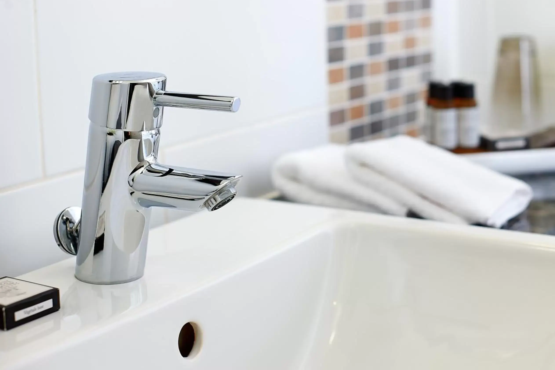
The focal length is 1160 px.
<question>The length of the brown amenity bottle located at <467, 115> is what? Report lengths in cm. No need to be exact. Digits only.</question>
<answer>7</answer>
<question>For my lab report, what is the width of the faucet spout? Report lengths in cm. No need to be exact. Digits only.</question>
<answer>3</answer>
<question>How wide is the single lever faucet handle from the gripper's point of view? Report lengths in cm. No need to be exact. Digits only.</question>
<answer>1</answer>
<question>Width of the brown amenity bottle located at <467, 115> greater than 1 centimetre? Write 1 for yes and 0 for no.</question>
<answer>1</answer>
